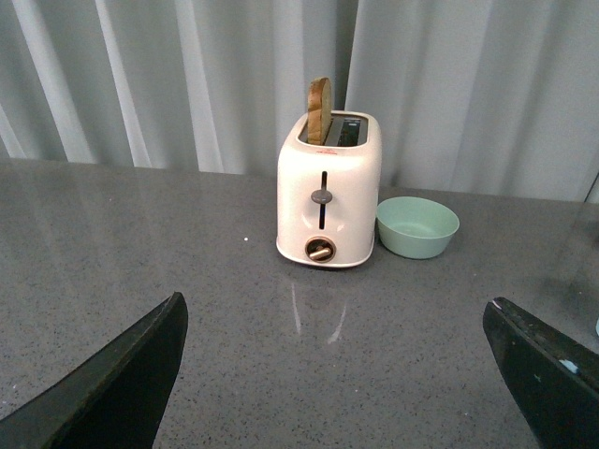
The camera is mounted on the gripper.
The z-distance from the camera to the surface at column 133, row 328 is 0.083 metres.
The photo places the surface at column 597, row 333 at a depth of 0.417 metres.
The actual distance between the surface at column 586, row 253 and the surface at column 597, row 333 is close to 0.187 metres.
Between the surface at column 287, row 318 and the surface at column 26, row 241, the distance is 0.433 metres.
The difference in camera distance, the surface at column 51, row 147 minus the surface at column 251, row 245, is 0.279 metres.
